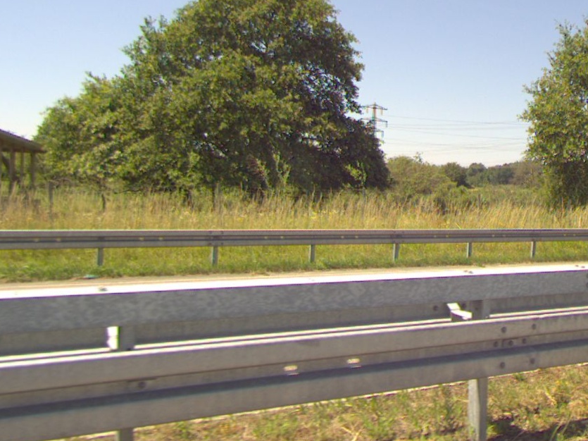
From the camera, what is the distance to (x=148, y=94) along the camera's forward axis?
3474 cm

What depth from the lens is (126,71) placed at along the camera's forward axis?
36058 mm

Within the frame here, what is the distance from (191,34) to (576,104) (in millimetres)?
18655

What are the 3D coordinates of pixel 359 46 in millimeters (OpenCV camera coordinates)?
(3563, -9036, 37388)

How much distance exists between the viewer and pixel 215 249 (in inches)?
566

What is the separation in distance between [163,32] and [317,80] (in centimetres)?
807

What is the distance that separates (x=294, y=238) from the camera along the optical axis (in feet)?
47.5

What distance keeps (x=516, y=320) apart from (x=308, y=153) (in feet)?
101

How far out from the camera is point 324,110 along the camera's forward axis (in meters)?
34.8

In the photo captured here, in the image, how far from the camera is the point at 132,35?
37.6 meters

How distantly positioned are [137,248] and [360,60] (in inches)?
1009

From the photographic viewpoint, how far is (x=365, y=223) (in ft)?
55.3

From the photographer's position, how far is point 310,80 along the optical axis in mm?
39440

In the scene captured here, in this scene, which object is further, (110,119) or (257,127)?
(110,119)

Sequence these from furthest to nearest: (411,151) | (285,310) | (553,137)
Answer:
1. (411,151)
2. (553,137)
3. (285,310)

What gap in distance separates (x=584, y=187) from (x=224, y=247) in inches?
774

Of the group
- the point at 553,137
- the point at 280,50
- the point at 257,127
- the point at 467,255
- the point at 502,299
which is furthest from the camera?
the point at 280,50

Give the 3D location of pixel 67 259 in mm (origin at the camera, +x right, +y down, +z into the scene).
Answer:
(-3885, 644, 13275)

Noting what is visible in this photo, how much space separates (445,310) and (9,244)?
32.7 feet

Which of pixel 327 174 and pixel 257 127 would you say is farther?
pixel 327 174

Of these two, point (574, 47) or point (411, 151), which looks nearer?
point (574, 47)

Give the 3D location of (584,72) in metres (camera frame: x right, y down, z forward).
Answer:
(12.75, -6.29, 28.80)

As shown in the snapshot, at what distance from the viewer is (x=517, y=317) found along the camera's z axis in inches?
151
